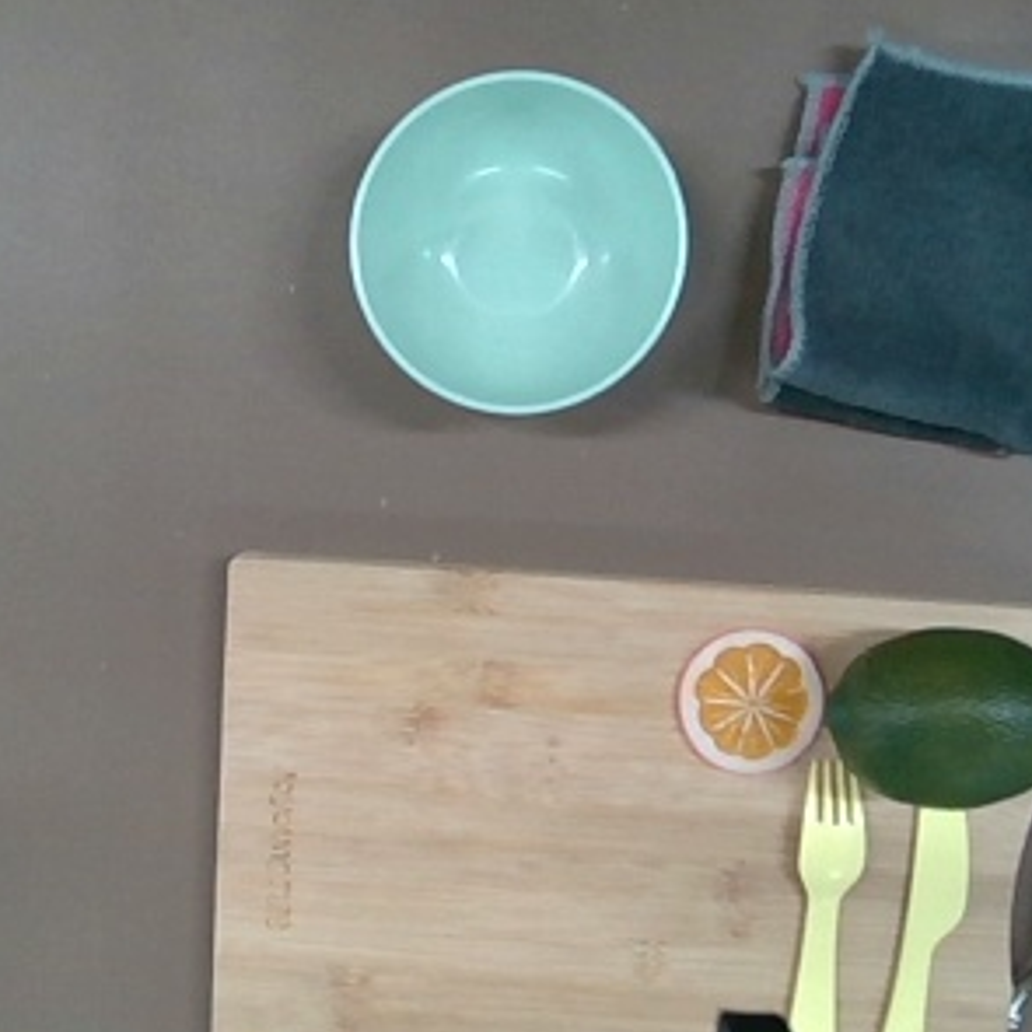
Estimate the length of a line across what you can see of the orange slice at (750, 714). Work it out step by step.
True span: about 5.6 cm
Edge pixels: (750, 631), (750, 771)
Span in pixels = 771 - 631 = 140 px
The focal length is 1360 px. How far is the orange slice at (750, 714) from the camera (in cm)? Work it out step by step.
Distance from the camera = focal length * true span / span in pixels = 1360 * 5.6 / 140 = 54.4 cm
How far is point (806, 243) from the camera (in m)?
0.50
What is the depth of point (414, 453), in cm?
54.5
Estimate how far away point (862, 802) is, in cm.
53.4
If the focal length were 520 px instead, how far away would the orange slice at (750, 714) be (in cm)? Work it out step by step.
Distance from the camera = focal length * true span / span in pixels = 520 * 5.6 / 140 = 20.8 cm
